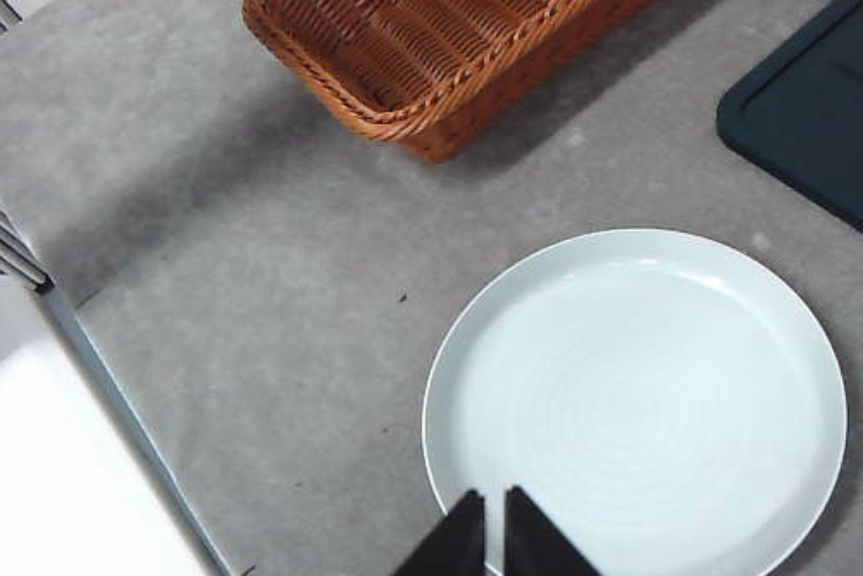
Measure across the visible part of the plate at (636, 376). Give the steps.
Actual size ≈ 18.4 cm
Edges: (436, 359), (837, 473)
Apparent size = √((837 - 436)² + (473 - 359)²) = 417 px
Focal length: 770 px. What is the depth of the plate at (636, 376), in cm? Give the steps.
Depth = focal length × actual size / apparent size = 770 × 18.4 / 417 = 34.0 cm
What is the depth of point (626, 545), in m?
0.329
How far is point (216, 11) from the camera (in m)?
0.600
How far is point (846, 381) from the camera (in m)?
0.341
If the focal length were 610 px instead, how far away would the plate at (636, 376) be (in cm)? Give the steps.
Depth = focal length × actual size / apparent size = 610 × 18.4 / 417 = 26.9 cm
